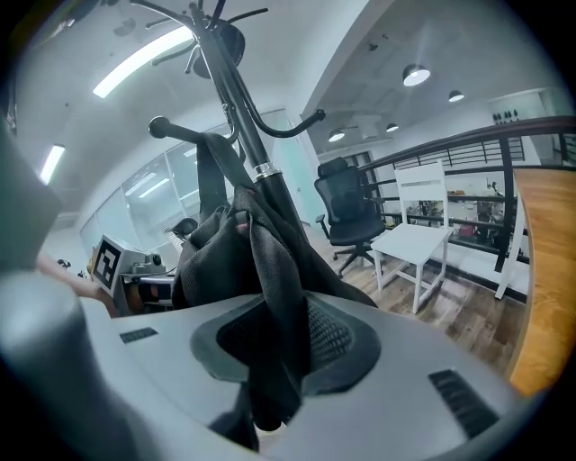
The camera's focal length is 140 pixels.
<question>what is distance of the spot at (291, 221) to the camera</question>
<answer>Maybe 7.4 in.</answer>
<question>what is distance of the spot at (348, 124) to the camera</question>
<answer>Maybe 139.9 in.</answer>
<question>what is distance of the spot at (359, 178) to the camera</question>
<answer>Maybe 51.2 in.</answer>
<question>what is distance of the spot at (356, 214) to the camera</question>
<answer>Maybe 53.9 in.</answer>
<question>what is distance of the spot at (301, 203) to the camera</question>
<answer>Maybe 115.8 in.</answer>
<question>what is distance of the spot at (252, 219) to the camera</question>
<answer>Maybe 4.3 in.</answer>
